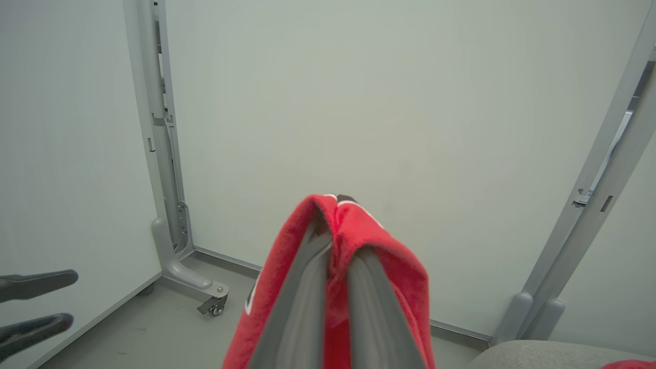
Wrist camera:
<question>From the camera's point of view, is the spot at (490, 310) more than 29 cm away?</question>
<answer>Yes.</answer>
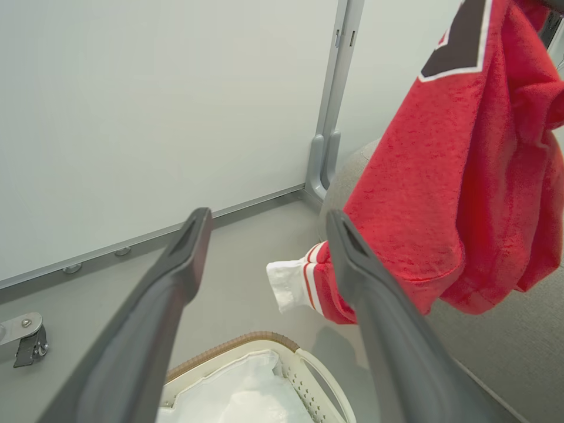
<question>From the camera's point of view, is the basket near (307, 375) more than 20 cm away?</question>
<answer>Yes.</answer>
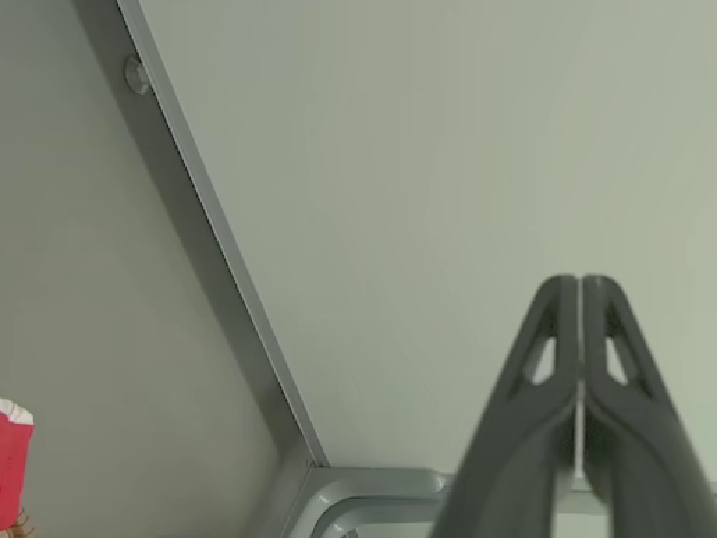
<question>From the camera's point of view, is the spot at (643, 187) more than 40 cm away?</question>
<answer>Yes.</answer>
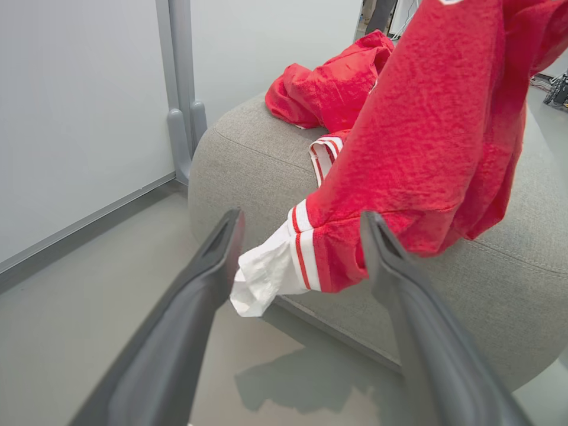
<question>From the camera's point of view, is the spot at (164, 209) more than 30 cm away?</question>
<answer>Yes.</answer>
